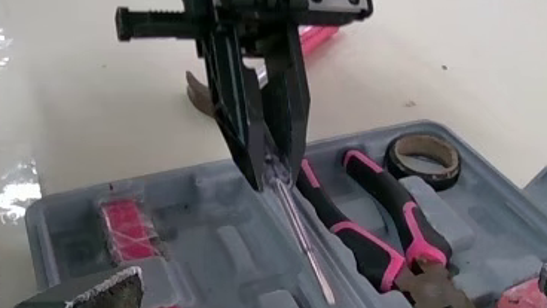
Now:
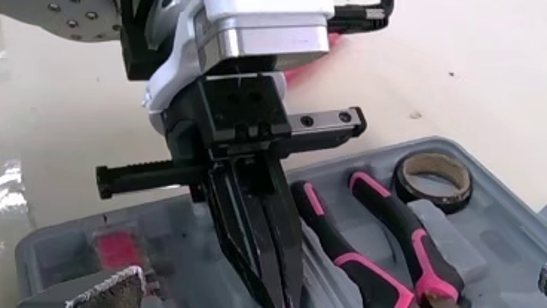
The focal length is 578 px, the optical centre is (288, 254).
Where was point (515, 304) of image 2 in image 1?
[500, 270]
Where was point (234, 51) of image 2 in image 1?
moved
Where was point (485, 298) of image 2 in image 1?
[472, 265]
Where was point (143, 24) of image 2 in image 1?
moved
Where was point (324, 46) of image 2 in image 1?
moved
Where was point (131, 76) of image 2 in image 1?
moved
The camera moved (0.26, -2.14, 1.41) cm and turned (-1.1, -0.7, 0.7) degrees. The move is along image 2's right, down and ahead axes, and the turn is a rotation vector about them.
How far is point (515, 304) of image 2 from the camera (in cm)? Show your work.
In image 1: (500, 270)
Lens distortion: small
Without the rotation = (500, 270) rotated by (1.1, 0.7, -0.7) degrees = (508, 256)
Shift in y = 256 - 304 = -48 px
Pixels from centre = 256 - 254 = 2 px
Depth = (focal length * move down - pixels from centre * move ahead) / shift = (578 * (-2.14) - 2 * 1.41) / (-48) = (-1236.92 - 2.82) / (-48) = -1239.74 / (-48) = 25.8 cm
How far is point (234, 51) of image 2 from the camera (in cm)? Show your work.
In image 1: it moved, so can't triangulate
Estimated depth ≈ 19.6 cm
